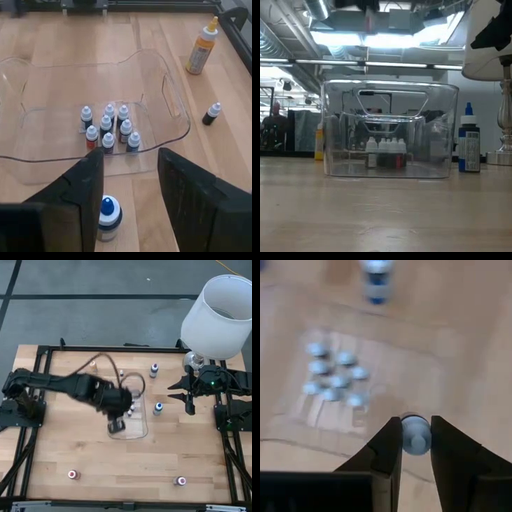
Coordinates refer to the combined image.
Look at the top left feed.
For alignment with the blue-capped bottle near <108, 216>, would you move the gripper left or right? I'm going with left.
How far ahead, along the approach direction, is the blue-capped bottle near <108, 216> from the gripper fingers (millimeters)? It's 89 mm.
